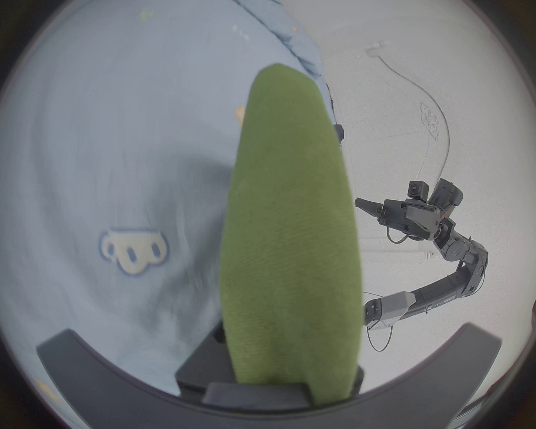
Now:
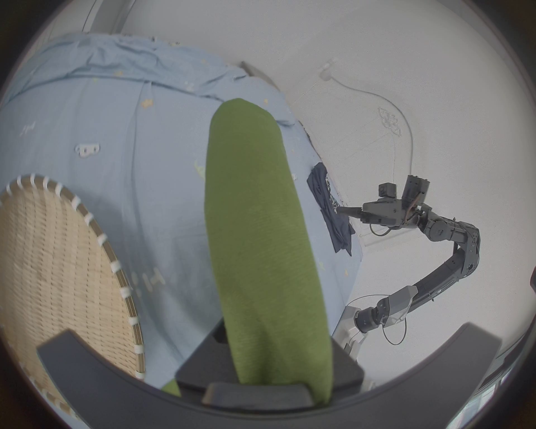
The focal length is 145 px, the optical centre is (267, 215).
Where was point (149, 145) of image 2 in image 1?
out of view
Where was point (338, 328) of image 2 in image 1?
hidden
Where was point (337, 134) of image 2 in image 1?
[366, 110]
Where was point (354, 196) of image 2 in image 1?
[364, 186]
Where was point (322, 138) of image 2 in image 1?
[348, 109]
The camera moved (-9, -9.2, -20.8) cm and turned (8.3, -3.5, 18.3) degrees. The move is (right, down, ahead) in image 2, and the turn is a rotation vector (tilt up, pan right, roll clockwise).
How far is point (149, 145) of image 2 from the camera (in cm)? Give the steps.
In image 1: out of view, so can't triangulate
Depth ≈ 21.9 cm
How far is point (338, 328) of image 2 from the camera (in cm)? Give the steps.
In image 1: hidden, so can't triangulate
Depth ≈ 39.2 cm
